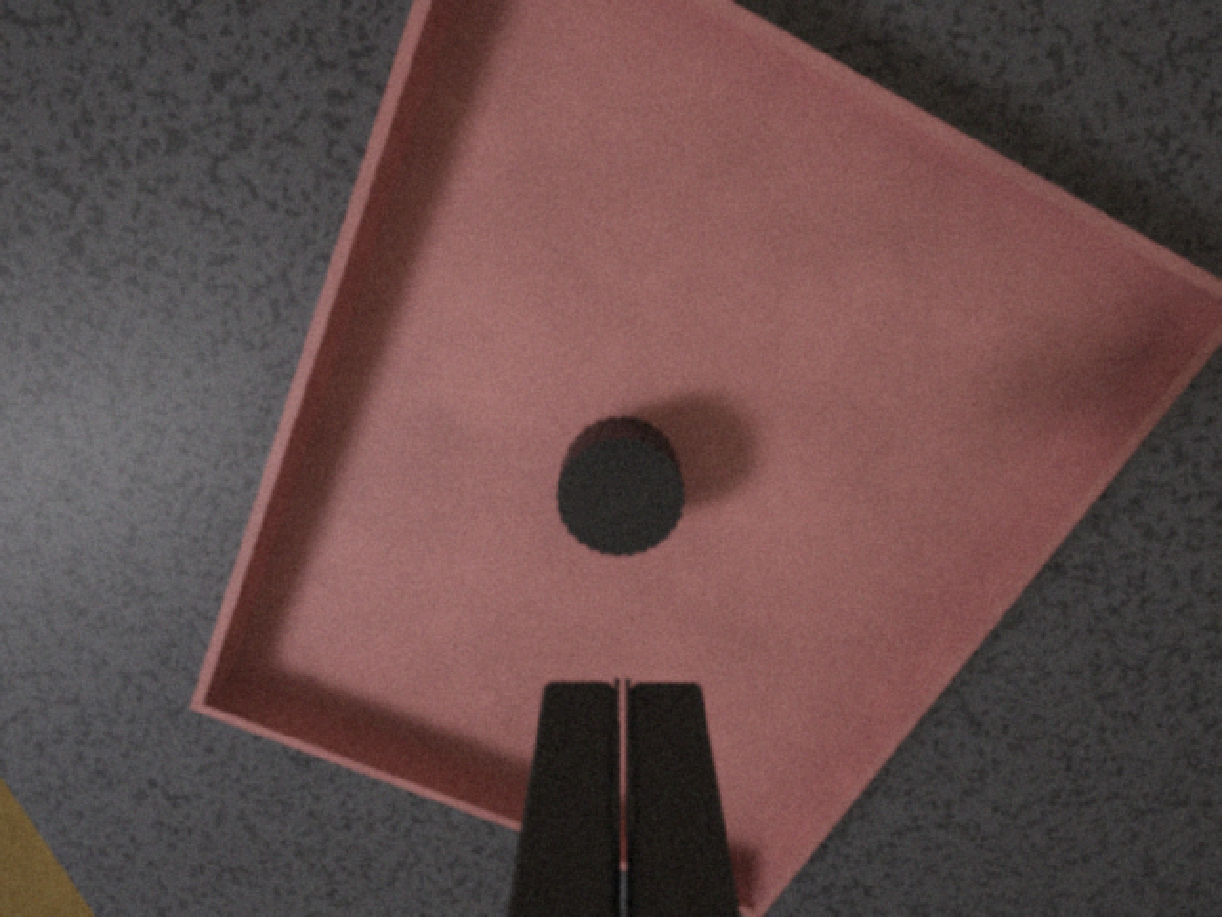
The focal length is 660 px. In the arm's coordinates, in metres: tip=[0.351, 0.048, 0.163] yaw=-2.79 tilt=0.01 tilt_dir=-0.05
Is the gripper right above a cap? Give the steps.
Cap: at (621, 488)
Spot straight below the gripper: (624, 526)
Error right in the image ≈ -0.002 m
Error up in the image ≈ 0.013 m
Image right, in the arm's axes = (cos(yaw), sin(yaw)) = (cos(-2.79), sin(-2.79)) = (-0.939, -0.344)
Image up, in the arm's axes = (-sin(yaw), cos(yaw)) = (0.344, -0.939)
Move = error right · image right + error up · image up = -0.002 · (-0.939, -0.344) + 0.013 · (0.344, -0.939) = (0.006, -0.012) m
Goal = tip + move = (0.351, 0.048) + (0.006, -0.012) = (0.357, 0.036) m
Distance to move = √(0.006² + (-0.012)²) = 0.013 m
Lined up (within 0.02 m)? 0.013 < 0.02, so yes
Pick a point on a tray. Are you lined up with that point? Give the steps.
Tray: at (730, 308)
Spot straight below the gripper: (624, 526)
Error right in the image ≈ 0.034 m
Error up in the image ≈ 0.065 m
Image right, in the arm's axes = (cos(yaw), sin(yaw)) = (cos(-2.79), sin(-2.79)) = (-0.939, -0.344)
Image up, in the arm's axes = (-sin(yaw), cos(yaw)) = (0.344, -0.939)
Move = error right · image right + error up · image up = 0.034 · (-0.939, -0.344) + 0.065 · (0.344, -0.939) = (-0.010, -0.073) m
Goal = tip + move = (0.351, 0.048) + (-0.010, -0.073) = (0.341, -0.025) m
Distance to move = √((-0.010)² + (-0.073)²) = 0.074 m
Lined up (within 0.02 m)? 0.074 ≥ 0.02, so no
